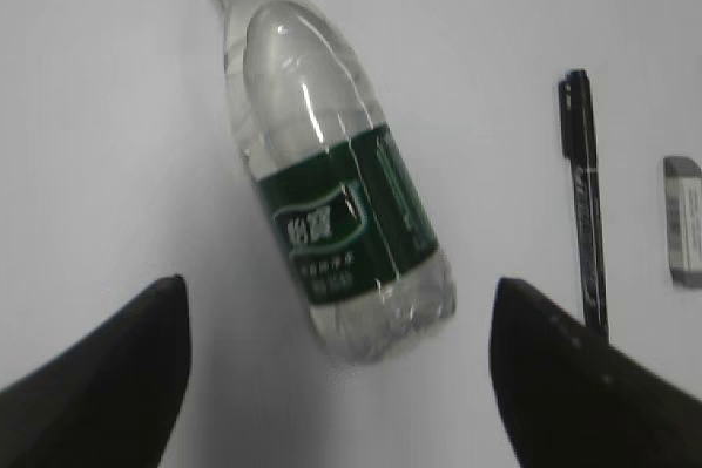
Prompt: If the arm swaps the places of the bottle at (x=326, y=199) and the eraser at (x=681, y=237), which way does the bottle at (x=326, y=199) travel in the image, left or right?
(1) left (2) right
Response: 2

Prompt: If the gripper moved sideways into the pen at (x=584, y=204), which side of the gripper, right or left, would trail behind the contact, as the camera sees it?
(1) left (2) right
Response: 1

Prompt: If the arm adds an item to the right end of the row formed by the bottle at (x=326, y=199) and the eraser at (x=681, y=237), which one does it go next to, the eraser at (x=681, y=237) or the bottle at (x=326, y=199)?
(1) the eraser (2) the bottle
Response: 1

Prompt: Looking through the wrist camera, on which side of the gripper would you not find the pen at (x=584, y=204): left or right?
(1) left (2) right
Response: 1

